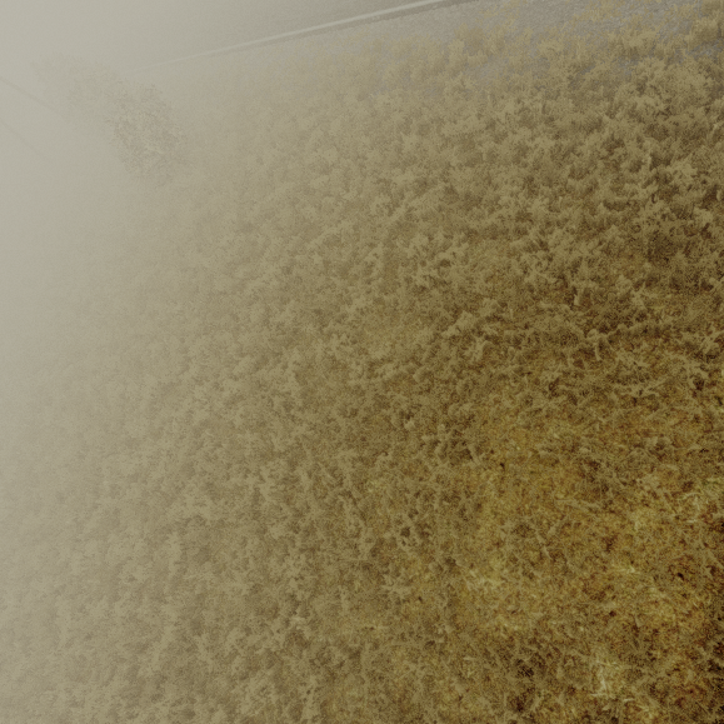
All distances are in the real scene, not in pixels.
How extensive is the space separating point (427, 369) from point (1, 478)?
1583cm

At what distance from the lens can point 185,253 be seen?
1395 cm

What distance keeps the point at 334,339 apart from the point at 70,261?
16440 millimetres

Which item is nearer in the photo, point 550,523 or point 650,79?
point 550,523

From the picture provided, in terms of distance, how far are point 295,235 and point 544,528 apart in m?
9.51

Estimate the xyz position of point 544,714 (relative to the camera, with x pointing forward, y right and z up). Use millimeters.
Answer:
(5263, 2350, -4533)

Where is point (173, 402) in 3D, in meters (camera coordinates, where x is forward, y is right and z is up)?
(10.62, -5.01, -1.06)

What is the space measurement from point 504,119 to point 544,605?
949 centimetres

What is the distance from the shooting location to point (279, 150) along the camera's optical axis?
44.1ft

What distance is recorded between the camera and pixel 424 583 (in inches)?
257

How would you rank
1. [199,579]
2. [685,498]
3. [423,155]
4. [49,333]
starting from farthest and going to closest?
[49,333] > [423,155] > [199,579] > [685,498]

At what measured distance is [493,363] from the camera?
7.37m

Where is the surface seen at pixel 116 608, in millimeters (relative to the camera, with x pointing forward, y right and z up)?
(8722, -5296, -5318)

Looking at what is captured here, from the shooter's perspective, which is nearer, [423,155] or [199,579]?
[199,579]

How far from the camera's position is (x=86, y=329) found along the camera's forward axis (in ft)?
51.5

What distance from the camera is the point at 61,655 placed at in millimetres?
9460

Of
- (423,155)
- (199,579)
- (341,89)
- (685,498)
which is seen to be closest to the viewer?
(685,498)

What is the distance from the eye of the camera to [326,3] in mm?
16106

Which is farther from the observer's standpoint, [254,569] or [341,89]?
[341,89]

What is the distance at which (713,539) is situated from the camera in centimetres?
499

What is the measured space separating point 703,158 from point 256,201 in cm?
1141

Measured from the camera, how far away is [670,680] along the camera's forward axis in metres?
4.44

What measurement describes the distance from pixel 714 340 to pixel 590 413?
2012 millimetres
